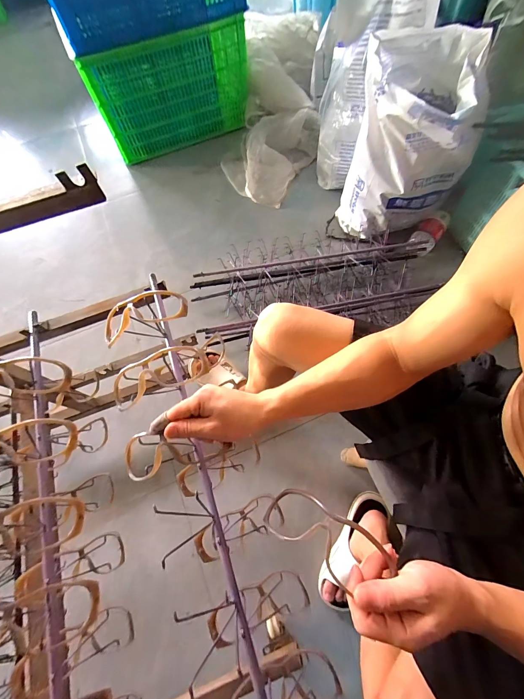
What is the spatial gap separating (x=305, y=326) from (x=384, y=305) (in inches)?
23.68

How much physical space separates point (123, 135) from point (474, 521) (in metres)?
1.787

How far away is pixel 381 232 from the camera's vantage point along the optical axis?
106.9 centimetres

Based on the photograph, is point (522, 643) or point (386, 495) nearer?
point (522, 643)

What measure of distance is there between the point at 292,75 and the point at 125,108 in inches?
41.18

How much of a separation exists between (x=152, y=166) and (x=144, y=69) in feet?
1.200

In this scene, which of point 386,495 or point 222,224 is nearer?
point 386,495

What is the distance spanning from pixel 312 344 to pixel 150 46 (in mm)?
1499

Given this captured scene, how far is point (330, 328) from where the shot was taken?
1.542 ft

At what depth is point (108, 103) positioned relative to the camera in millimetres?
1273

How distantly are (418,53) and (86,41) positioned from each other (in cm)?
115.8

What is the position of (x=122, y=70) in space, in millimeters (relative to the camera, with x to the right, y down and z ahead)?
(-566, -1130, 1237)

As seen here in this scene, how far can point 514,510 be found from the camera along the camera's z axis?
0.361m

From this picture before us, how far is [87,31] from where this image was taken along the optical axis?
3.600ft

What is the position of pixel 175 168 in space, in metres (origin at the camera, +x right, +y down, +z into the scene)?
(-0.391, -0.822, 1.382)

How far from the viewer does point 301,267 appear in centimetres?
101.3

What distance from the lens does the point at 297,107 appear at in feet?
5.372

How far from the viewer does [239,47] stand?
5.422 ft

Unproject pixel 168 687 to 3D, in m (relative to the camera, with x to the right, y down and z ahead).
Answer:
(-0.203, 0.740, 0.662)

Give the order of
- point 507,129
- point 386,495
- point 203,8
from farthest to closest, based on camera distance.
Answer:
point 203,8, point 507,129, point 386,495

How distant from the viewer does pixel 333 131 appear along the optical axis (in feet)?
3.932

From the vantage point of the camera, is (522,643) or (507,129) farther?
(507,129)

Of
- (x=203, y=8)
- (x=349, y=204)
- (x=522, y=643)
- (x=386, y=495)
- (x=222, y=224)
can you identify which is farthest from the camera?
(x=203, y=8)
